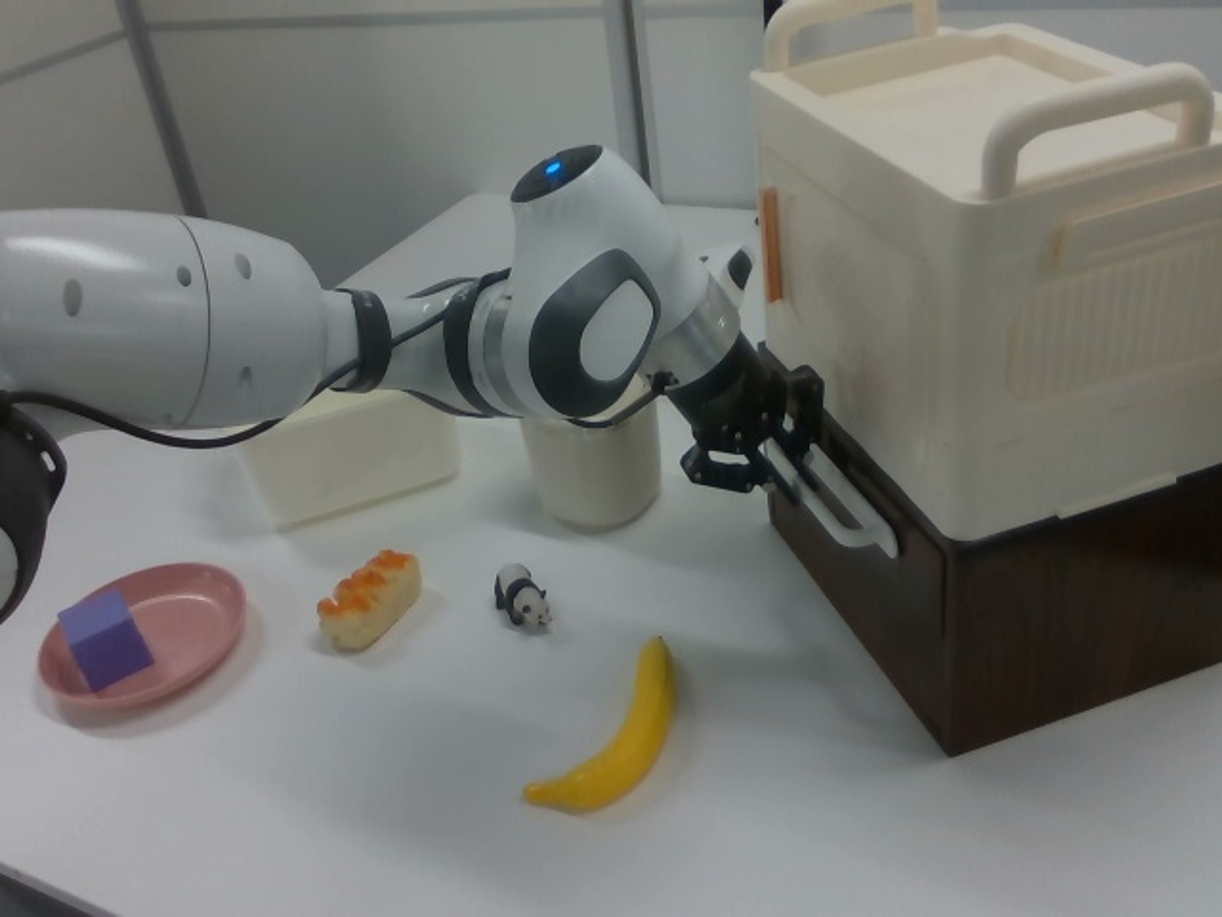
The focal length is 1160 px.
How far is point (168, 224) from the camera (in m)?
0.566
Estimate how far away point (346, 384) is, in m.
0.753
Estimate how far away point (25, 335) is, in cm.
50.8
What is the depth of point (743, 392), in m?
0.855
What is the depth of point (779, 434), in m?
0.909
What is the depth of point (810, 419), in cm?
91.6
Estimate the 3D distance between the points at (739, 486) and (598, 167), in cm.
30.3
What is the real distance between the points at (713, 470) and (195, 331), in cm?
46.5
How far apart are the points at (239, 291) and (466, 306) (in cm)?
22.7
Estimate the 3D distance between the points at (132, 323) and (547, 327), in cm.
26.1
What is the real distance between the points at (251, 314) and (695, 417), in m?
0.389
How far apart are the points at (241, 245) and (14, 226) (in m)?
0.102
